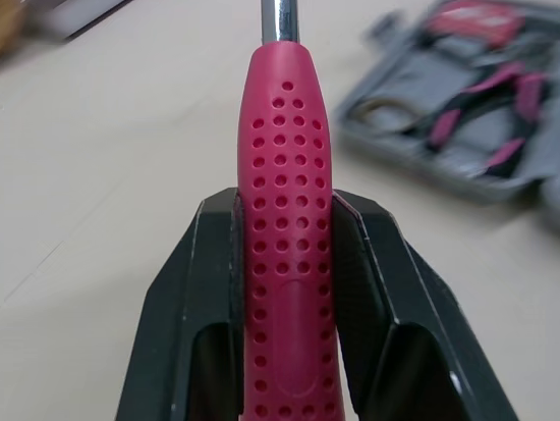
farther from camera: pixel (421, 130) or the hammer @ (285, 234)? Pixel (421, 130).
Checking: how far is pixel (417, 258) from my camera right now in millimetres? 66 mm.
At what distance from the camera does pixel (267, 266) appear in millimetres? 81 mm.
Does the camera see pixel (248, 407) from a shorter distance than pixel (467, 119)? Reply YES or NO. YES.
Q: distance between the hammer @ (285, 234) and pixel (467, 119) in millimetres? 207 mm.
